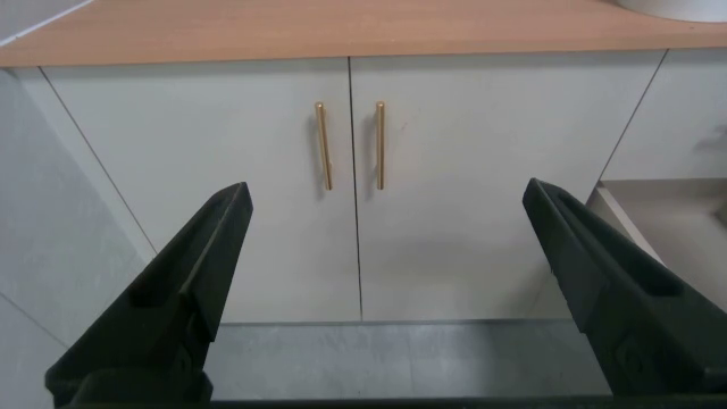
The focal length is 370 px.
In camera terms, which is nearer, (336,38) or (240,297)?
(336,38)

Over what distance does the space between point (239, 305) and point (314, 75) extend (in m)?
0.66

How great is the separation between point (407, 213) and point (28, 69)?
2.063ft

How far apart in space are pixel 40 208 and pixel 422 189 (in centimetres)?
62.8

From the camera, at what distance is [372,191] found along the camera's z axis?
0.67 metres

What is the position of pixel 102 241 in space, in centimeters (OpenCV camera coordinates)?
(-51.2, 6.5, 72.3)

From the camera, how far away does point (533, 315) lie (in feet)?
3.00

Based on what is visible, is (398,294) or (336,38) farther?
(398,294)

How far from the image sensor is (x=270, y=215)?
718 millimetres

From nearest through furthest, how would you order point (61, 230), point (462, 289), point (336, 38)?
point (336, 38)
point (61, 230)
point (462, 289)

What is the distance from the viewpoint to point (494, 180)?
639 mm

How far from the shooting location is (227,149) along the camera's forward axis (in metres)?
0.61

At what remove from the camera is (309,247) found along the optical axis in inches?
30.57

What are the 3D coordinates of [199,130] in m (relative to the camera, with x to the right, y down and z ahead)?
(-0.261, -0.125, 0.590)

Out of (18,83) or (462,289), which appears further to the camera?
(462,289)

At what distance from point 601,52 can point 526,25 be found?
0.10 metres

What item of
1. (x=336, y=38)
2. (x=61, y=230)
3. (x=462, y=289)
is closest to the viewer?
(x=336, y=38)

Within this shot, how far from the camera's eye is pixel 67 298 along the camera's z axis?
0.65 metres

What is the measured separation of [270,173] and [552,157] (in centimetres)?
47.2

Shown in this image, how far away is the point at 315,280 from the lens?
85.9cm

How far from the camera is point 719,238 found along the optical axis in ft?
2.40

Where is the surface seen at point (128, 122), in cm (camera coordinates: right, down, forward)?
(-37.3, -13.7, 58.6)

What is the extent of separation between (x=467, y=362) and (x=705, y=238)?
573mm
